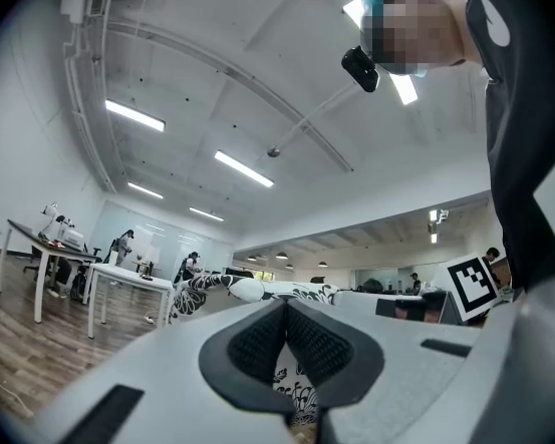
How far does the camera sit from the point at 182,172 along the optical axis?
4417 millimetres

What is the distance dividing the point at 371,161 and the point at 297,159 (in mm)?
1643

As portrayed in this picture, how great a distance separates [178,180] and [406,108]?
6.447 metres

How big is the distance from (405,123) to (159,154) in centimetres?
598.5

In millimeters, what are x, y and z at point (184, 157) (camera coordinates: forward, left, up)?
(3773, 2636, 1818)

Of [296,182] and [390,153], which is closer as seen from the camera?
[390,153]

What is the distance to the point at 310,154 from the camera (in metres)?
3.161

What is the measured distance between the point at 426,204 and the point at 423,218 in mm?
3929

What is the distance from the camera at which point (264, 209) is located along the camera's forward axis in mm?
5676

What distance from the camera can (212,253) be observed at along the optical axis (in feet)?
20.077

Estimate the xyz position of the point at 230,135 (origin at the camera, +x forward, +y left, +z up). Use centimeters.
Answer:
(301.3, 103.9, 188.3)

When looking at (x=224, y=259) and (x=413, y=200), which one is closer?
(x=413, y=200)

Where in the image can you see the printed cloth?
(290, 376)

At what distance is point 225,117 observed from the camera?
8.526 feet

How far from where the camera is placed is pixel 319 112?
6.940 feet

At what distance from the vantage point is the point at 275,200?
524.7 cm

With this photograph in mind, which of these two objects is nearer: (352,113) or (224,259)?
(352,113)

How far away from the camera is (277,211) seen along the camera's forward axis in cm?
494.5
